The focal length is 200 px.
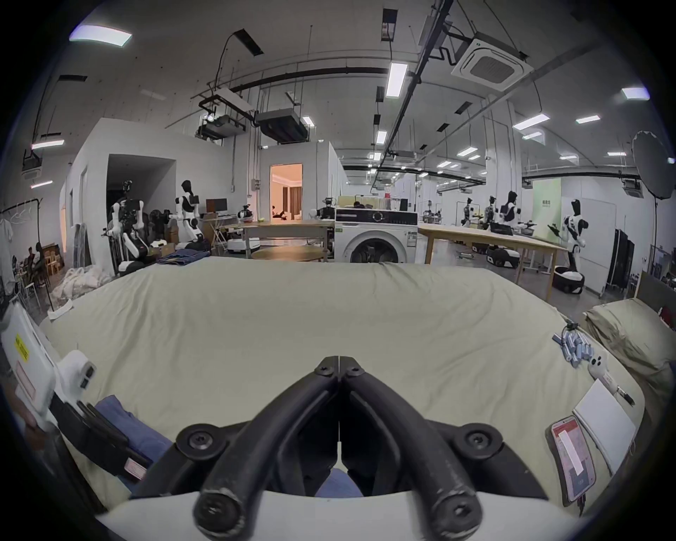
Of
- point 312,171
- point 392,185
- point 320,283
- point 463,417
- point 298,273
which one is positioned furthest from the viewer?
point 392,185

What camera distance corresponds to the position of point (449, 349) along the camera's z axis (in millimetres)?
346

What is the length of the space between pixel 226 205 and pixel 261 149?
235.0cm

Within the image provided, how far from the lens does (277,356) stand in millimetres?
336

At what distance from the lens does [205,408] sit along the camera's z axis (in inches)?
8.00

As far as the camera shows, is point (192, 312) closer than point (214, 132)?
Yes

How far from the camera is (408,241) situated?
4.361 ft

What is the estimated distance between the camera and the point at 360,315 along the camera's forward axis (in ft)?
1.591

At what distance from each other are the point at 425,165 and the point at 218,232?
8.052 meters

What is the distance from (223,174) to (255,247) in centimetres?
332.4

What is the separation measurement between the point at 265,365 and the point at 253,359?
0.029 meters

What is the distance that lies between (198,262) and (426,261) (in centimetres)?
150.6

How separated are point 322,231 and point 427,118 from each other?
8.752 metres

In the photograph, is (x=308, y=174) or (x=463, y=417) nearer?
(x=463, y=417)

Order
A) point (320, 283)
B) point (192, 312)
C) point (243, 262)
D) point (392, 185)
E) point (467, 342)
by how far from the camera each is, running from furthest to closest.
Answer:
point (392, 185) > point (243, 262) > point (320, 283) > point (192, 312) > point (467, 342)

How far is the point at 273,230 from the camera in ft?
5.027

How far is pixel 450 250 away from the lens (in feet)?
14.782

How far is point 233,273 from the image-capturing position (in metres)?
0.795

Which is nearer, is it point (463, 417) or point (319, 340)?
point (463, 417)

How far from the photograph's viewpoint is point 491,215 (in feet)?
13.002

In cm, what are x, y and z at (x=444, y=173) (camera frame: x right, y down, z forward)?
(443.2, -405.2, 693.9)

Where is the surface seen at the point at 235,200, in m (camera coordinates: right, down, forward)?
(-3.164, -2.180, 5.451)

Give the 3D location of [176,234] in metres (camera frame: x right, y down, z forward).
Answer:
(-3.847, -0.854, 3.709)
